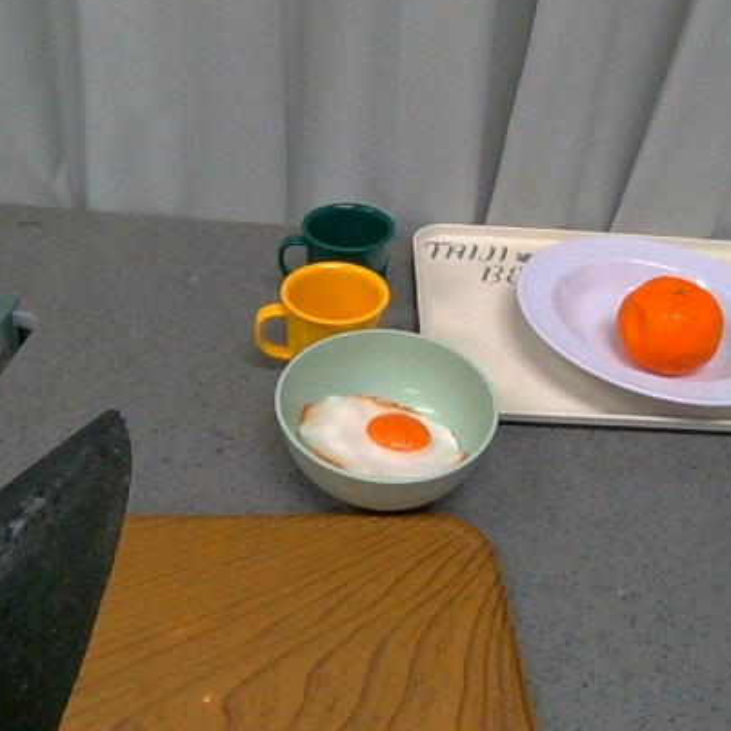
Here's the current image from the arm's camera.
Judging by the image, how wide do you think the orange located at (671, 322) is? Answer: Approx. 2.9 in.
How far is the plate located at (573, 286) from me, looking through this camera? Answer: Approx. 25.1 in.
